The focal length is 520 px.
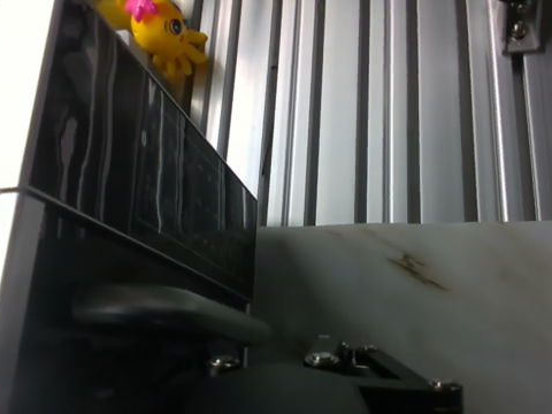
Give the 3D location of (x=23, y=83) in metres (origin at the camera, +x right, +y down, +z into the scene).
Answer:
(-0.079, -0.039, 0.164)

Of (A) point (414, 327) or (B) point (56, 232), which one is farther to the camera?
(A) point (414, 327)

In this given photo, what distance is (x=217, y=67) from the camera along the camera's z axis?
19.10 inches

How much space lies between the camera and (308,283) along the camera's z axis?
15.63 inches

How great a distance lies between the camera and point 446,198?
0.396 metres

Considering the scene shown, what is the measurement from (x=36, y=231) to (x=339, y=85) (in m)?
0.335

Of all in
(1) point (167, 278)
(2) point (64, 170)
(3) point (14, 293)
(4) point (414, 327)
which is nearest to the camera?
(3) point (14, 293)

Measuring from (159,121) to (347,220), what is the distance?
0.207 metres

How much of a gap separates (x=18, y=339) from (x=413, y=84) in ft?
1.200

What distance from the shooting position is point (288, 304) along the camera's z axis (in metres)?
0.396

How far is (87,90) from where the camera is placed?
0.612 feet

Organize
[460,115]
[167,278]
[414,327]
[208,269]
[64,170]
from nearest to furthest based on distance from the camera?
1. [64,170]
2. [167,278]
3. [208,269]
4. [414,327]
5. [460,115]

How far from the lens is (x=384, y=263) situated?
0.388 meters

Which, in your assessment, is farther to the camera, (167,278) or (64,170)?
(167,278)

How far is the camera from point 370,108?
0.434 meters

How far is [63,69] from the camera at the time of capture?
174 mm

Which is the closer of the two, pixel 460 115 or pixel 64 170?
pixel 64 170

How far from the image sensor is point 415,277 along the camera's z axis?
0.380m

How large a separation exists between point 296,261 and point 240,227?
0.067m

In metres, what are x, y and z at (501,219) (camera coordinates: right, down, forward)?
(0.166, 0.009, 0.382)

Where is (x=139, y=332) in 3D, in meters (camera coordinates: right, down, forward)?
(-0.057, 0.052, 0.217)

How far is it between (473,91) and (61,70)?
1.111 ft

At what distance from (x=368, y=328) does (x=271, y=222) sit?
4.47 inches
